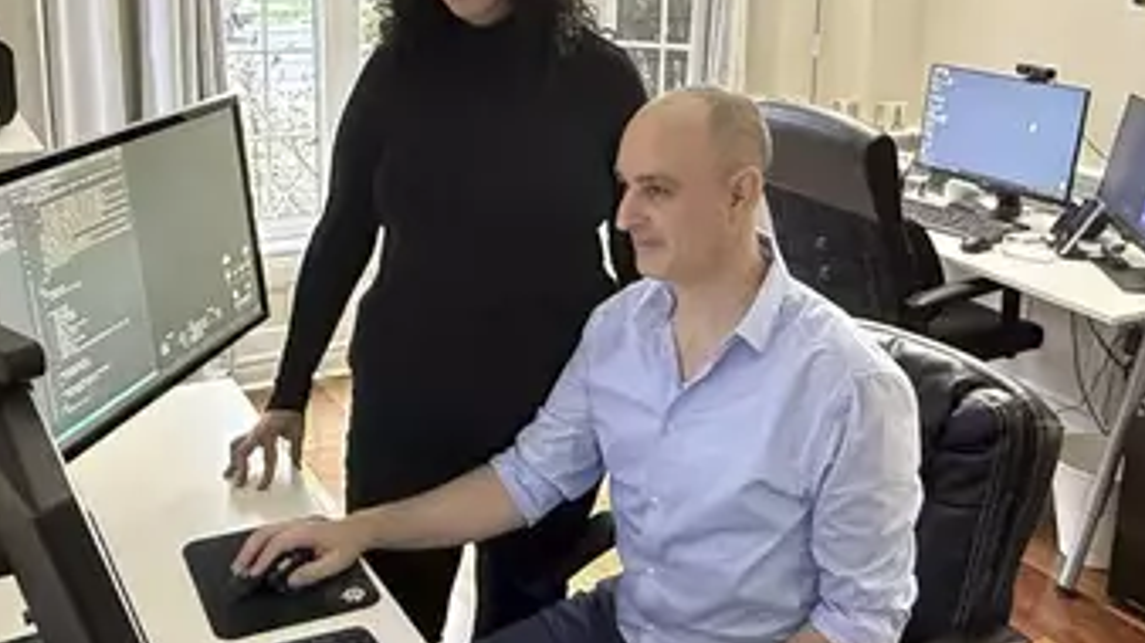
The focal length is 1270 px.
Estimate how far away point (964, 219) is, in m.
3.572
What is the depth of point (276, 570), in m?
1.417
